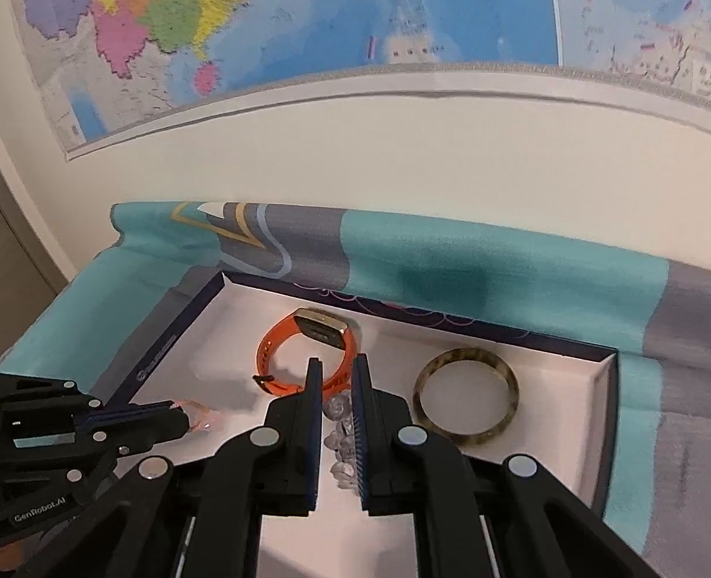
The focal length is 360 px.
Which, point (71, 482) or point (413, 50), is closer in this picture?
point (71, 482)

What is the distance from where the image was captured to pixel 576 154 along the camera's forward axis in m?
0.178

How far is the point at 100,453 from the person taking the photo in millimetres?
116

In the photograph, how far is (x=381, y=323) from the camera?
23.4 centimetres

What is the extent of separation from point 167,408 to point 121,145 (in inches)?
16.17

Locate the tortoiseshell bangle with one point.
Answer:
[469, 396]

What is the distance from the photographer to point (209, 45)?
230 mm

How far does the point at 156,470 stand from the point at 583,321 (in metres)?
0.264

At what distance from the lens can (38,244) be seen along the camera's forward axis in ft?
3.147

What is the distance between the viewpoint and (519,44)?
0.151m

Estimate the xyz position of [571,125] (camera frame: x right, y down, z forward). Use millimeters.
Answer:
(130, -95, 169)

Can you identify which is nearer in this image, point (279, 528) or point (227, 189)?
point (279, 528)

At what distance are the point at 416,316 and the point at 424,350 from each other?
2.4cm

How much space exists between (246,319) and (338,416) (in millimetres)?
167

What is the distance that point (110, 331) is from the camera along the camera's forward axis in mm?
308

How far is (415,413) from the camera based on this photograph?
0.195 m

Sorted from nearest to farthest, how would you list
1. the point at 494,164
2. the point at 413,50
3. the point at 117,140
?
the point at 413,50
the point at 494,164
the point at 117,140

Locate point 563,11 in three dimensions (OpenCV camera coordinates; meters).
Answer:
(0.115, -0.146, 0.124)
